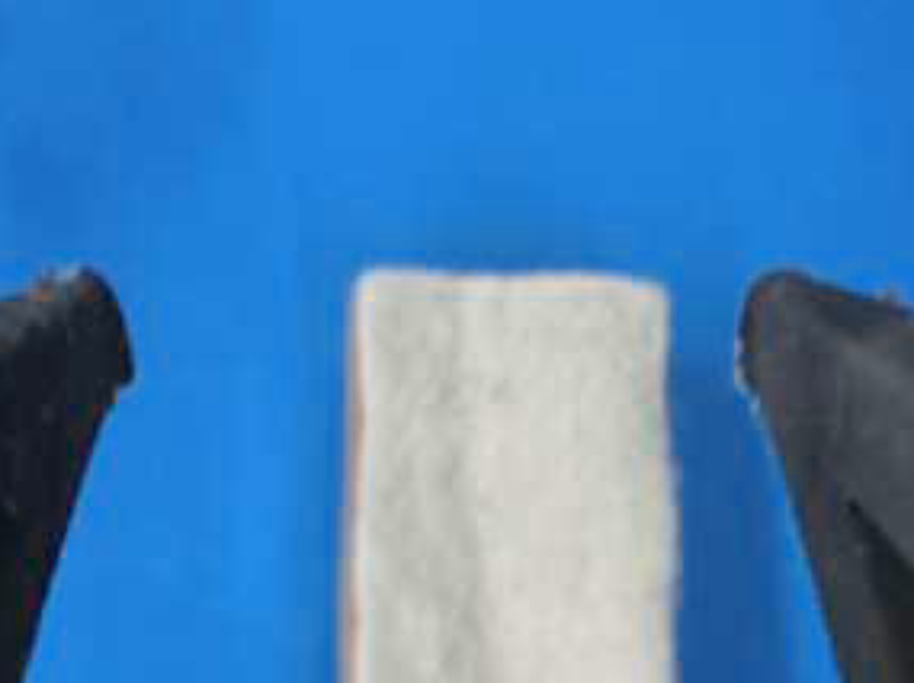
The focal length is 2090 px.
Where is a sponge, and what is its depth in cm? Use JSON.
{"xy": [508, 588], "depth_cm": 33.9}
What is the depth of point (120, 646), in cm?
36.0
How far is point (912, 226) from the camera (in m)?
0.402
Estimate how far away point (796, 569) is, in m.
0.371
